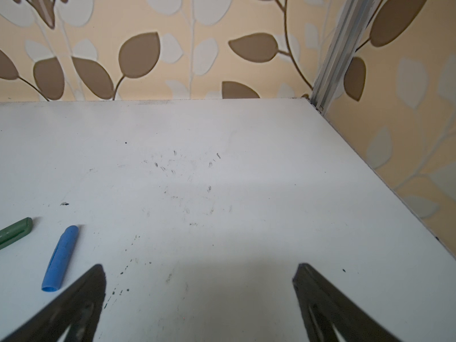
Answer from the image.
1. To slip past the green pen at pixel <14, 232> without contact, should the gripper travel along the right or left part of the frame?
right
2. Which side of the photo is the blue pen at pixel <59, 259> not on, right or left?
right
